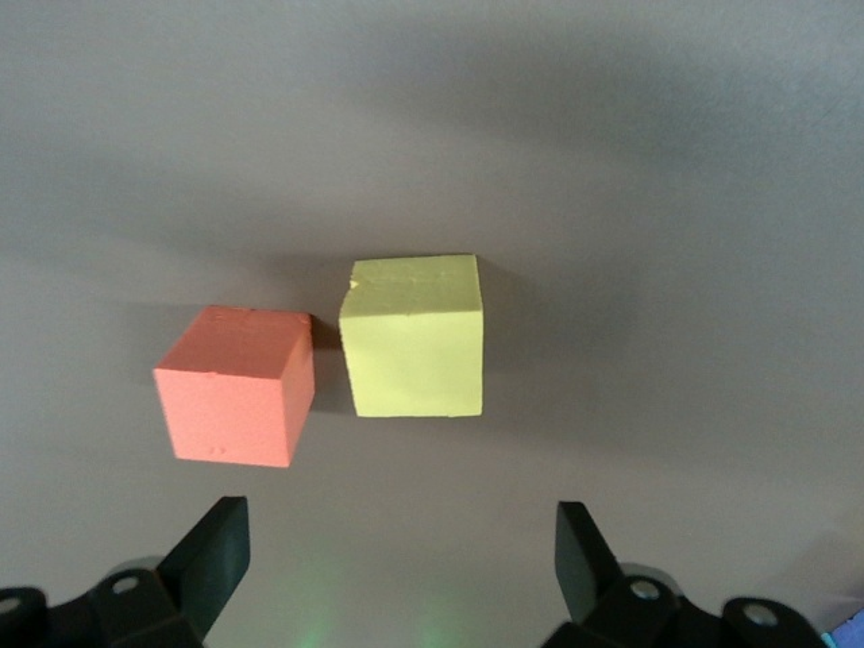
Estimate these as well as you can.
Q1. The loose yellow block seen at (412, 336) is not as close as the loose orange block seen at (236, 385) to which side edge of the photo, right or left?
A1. left

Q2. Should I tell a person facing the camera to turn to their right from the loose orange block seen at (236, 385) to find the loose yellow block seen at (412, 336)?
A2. no

